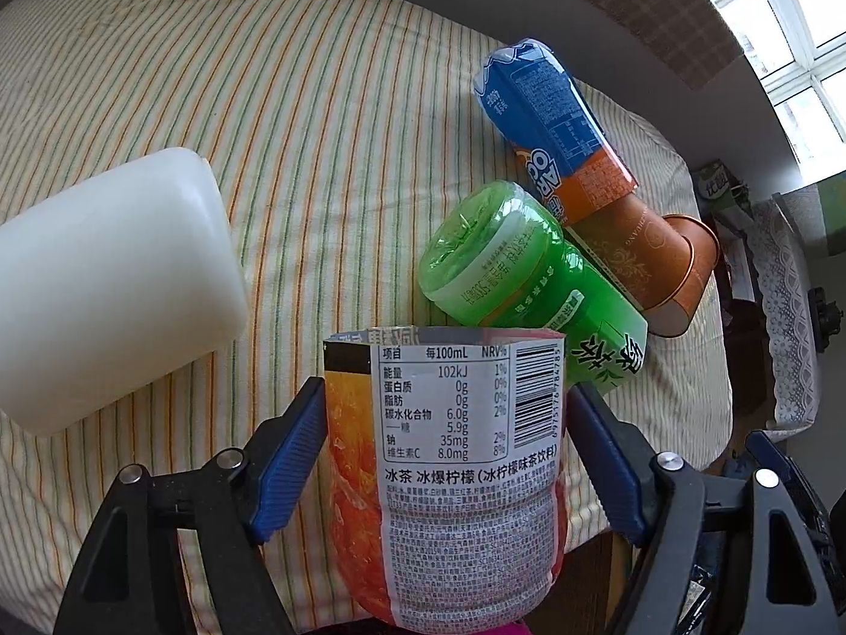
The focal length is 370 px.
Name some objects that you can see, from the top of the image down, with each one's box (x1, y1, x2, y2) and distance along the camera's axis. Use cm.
green tea bottle: [418, 181, 647, 390], 13.9 cm
brown paper cup: [570, 193, 693, 311], 21.2 cm
brown paper cup: [644, 214, 721, 338], 24.5 cm

